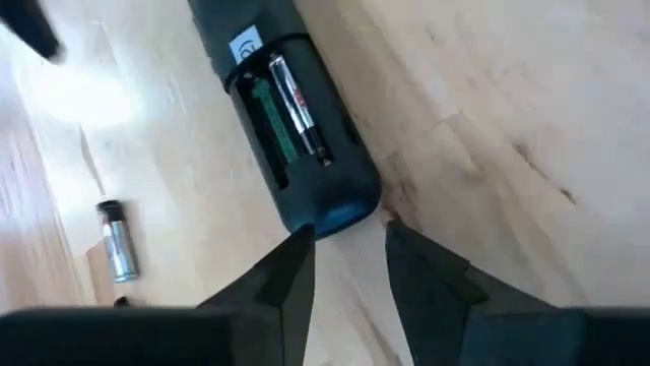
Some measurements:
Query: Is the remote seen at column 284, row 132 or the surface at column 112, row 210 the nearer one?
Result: The remote seen at column 284, row 132
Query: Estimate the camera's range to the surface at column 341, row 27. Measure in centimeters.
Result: 12.8 cm
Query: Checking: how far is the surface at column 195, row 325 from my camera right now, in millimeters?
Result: 33 mm
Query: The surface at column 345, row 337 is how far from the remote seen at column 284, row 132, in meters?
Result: 0.080 m
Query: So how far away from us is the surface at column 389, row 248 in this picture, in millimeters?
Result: 100 mm
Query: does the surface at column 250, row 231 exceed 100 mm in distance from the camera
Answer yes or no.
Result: Yes
